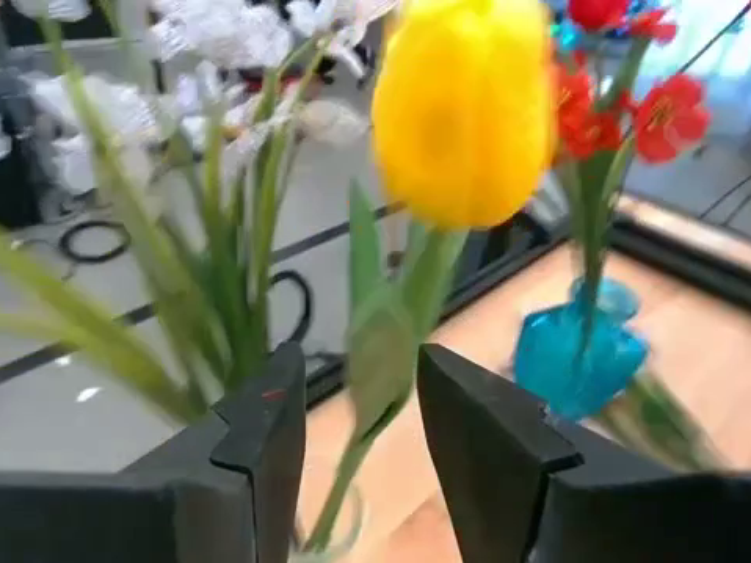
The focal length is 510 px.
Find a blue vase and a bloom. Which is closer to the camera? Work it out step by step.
Blue vase: at (579, 385), depth ≈ 37.5 cm
Bloom: at (673, 116), depth ≈ 21.8 cm
Compare the depths: 21.8 < 37.5
Closer to the camera: bloom
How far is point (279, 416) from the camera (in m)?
0.074
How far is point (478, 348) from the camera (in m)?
0.491
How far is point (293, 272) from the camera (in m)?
2.077
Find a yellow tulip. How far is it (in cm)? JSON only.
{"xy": [491, 165], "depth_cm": 9.7}
